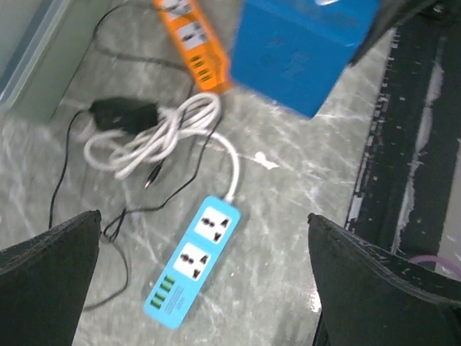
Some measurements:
**Question:** Would the orange power strip have a bigger row number than the black adapter in an image array where row 0 is the top?
**Answer:** no

**Question:** Which way should the black adapter slide to reach the nearer side edge of the photo, right or left?
**Answer:** left

**Question:** If the black adapter gets towed away from the middle of the image, which side goes first, left or right?
**Answer:** left

